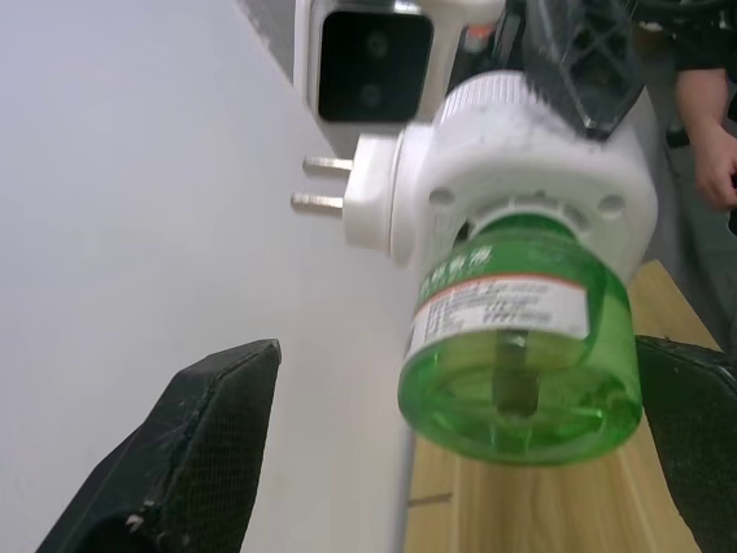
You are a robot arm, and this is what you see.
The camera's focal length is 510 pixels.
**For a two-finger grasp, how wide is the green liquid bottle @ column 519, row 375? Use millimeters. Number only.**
39

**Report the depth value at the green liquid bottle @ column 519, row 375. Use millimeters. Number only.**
83

